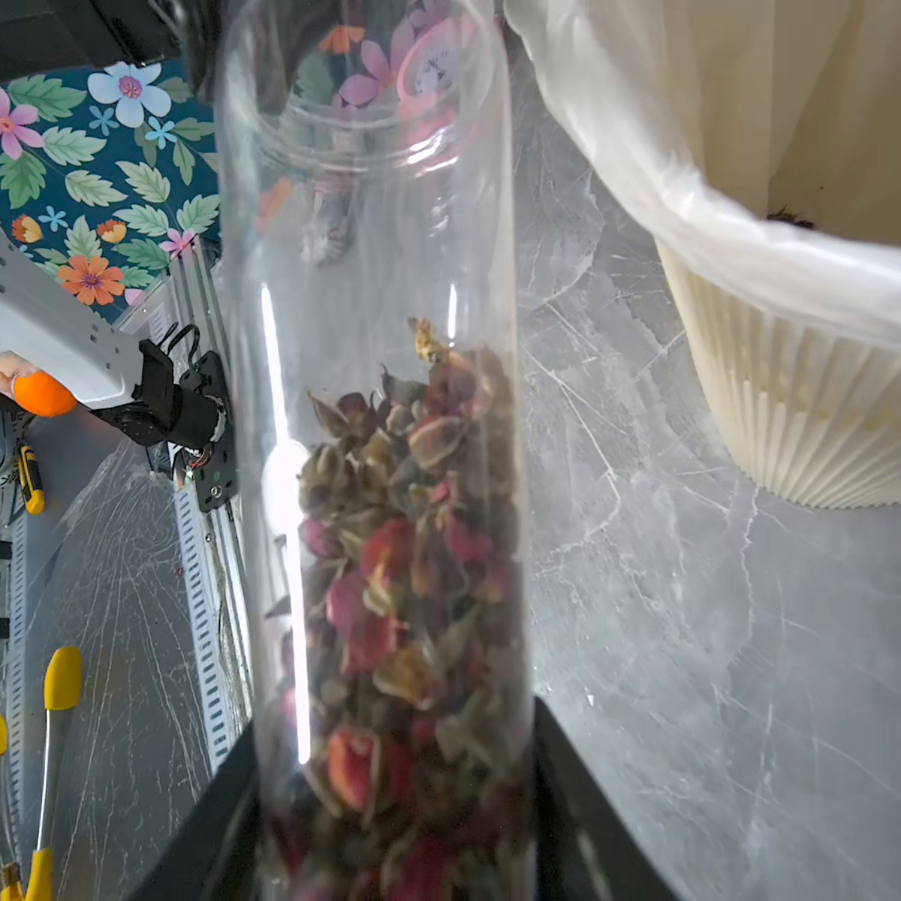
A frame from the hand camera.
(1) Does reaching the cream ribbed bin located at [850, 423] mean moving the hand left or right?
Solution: Right.
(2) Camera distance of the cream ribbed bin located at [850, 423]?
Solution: 15.2 centimeters.
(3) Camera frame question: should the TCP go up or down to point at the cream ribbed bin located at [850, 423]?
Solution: Up.
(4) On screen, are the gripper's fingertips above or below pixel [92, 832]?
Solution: Above.
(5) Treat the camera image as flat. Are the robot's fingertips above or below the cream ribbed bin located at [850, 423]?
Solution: Below.
